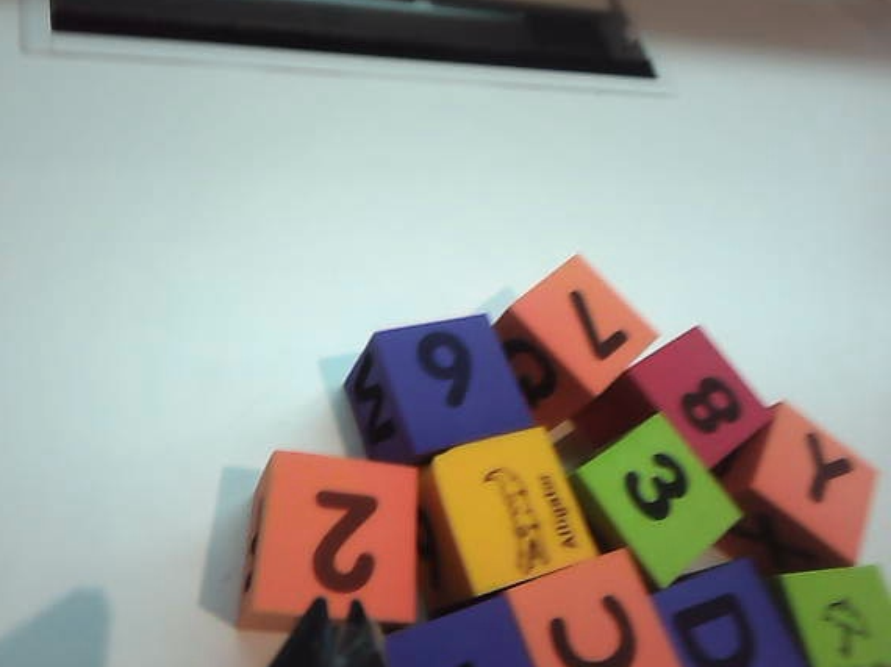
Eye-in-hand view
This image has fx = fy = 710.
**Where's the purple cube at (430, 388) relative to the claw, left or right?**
Right.

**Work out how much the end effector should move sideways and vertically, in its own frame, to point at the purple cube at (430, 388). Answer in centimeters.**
Right: 1.8 centimeters and down: 6.3 centimeters.

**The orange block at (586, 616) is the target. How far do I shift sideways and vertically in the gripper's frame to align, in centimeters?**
Right: 7.0 centimeters and down: 11.7 centimeters.

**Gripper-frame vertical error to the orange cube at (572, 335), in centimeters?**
Down: 6.1 centimeters.

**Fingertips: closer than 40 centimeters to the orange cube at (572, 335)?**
Yes.

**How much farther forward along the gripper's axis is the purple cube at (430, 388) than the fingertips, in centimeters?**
15.8 centimeters.

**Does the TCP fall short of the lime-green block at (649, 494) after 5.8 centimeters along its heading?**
Yes.

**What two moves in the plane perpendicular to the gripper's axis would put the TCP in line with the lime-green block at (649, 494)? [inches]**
Right: 4.0 inches and down: 4.0 inches.

